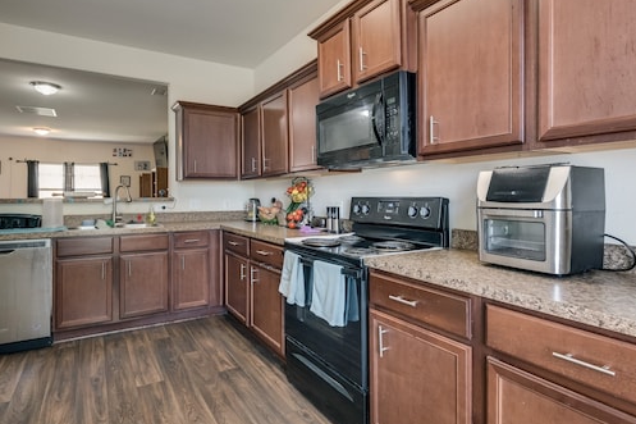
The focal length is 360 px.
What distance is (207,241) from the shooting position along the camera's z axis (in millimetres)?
3403

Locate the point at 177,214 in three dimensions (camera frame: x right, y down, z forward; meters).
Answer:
(-1.56, 0.03, 3.80)

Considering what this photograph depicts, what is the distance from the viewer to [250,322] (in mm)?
2856

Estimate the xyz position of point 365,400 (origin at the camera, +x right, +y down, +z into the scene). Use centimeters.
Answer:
(21, 86, 171)

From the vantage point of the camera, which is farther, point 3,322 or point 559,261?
point 3,322

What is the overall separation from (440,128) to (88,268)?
289 cm

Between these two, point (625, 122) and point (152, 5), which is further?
point (152, 5)

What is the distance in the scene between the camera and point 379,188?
99.0 inches

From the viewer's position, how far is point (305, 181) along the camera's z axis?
328 centimetres

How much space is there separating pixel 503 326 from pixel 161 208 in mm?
3454

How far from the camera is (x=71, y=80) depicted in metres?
3.96

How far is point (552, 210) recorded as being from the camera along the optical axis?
1.28 metres

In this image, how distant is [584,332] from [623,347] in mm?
80

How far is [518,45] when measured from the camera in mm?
1389

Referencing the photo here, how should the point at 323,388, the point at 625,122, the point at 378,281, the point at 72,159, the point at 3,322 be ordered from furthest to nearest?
the point at 72,159, the point at 3,322, the point at 323,388, the point at 378,281, the point at 625,122

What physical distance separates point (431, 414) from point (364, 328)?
1.35 feet

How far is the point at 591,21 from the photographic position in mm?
1197

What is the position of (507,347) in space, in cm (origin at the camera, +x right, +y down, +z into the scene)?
(57, 41, 117)

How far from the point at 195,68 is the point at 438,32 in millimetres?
3021

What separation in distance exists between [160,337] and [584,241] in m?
2.95

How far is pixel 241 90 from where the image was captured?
4.20 metres

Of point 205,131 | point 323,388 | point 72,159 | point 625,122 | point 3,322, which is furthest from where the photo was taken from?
point 72,159

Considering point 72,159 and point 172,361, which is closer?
point 172,361
